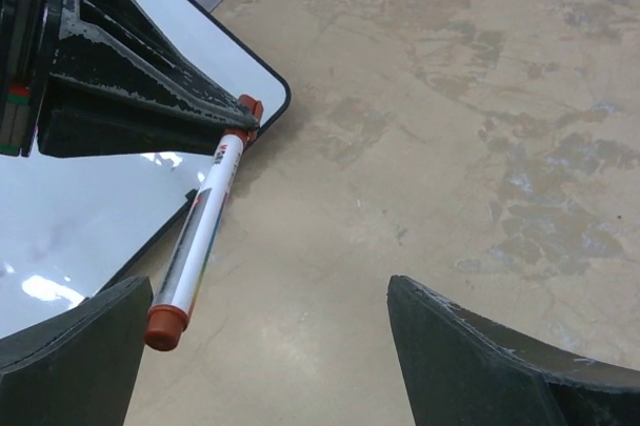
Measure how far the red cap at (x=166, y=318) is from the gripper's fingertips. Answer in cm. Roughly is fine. 4 cm
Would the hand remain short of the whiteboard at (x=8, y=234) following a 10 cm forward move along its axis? yes
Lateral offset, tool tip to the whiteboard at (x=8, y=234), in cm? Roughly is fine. left: 27 cm
